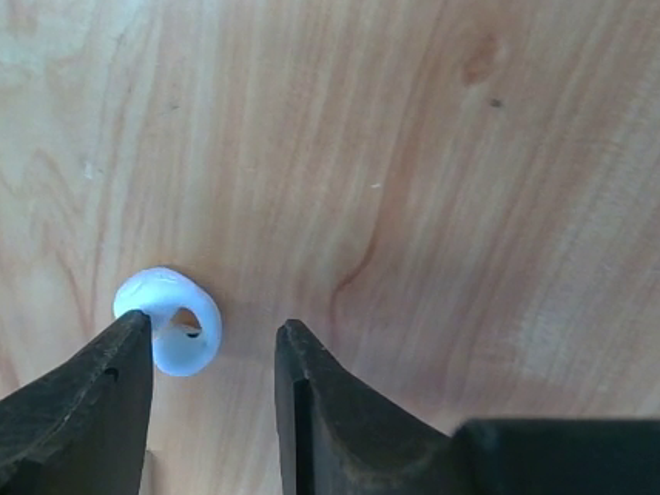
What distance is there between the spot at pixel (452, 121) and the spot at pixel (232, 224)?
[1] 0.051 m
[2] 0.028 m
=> 1
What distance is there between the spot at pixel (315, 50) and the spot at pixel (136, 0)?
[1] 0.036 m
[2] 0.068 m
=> 1
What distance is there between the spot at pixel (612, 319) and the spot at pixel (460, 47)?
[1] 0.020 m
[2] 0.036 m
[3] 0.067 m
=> 3
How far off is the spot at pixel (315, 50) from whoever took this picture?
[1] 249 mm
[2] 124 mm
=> 2
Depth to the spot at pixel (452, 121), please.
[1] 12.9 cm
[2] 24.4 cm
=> 1
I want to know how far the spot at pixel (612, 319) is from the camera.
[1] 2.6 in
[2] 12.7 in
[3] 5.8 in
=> 3
